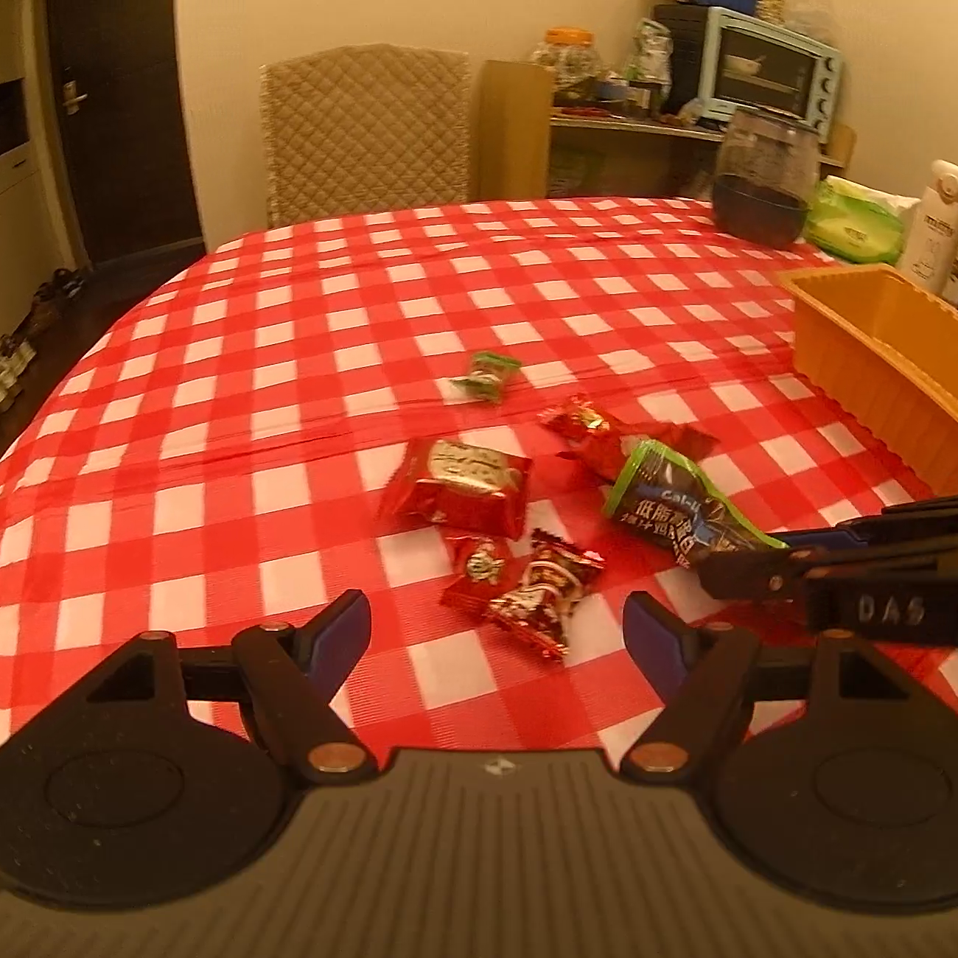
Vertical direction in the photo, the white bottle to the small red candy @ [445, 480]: down.
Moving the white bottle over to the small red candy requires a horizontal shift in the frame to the left.
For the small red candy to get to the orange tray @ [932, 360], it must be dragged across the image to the right.
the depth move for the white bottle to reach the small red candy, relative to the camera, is closer
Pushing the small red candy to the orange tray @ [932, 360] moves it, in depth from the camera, farther
